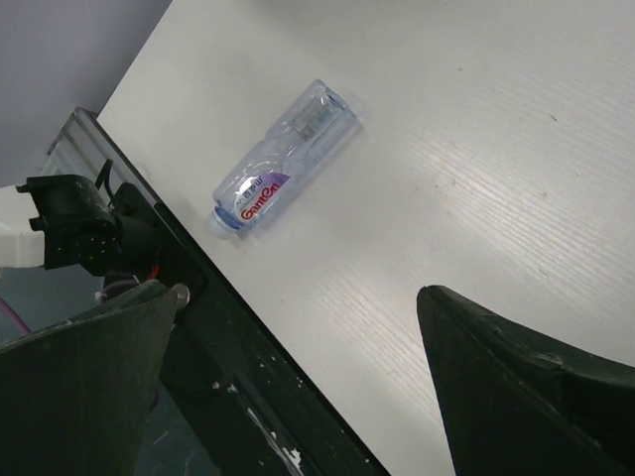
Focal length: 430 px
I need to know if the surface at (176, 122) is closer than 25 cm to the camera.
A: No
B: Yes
A: No

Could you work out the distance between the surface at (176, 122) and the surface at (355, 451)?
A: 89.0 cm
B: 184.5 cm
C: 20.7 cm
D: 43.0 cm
D: 43.0 cm

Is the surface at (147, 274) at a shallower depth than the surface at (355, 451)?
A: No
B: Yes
A: No

